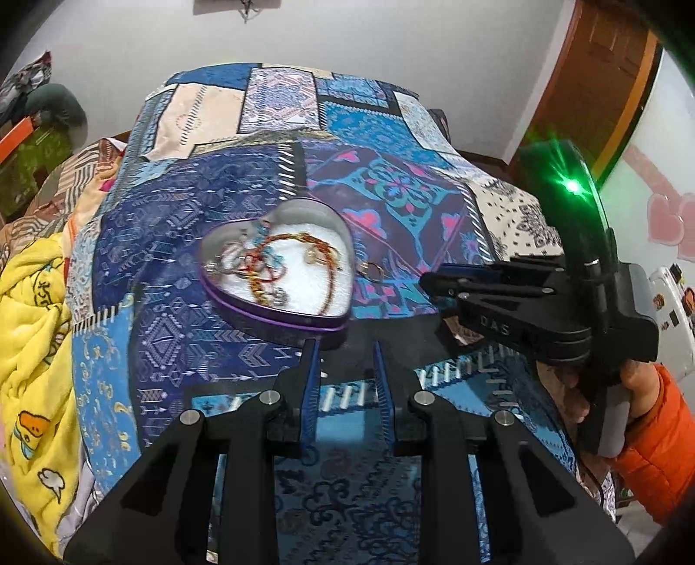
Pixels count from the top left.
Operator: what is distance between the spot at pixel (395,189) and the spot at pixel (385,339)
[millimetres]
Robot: about 148 millimetres
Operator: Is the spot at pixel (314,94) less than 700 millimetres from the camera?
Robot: yes
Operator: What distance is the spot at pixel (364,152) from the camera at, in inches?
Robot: about 11.1 inches
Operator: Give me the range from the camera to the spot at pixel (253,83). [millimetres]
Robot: about 490 millimetres
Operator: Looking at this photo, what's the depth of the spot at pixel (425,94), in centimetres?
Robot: about 128.7 centimetres
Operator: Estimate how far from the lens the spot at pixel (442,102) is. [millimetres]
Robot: about 1346 millimetres
